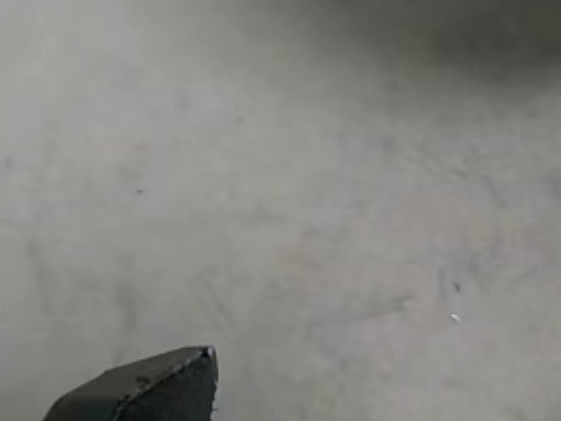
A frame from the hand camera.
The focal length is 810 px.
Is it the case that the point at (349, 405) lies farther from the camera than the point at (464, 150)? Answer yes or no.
No.
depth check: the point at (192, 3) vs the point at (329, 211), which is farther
The point at (192, 3).
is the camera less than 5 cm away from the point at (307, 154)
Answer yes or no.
No.
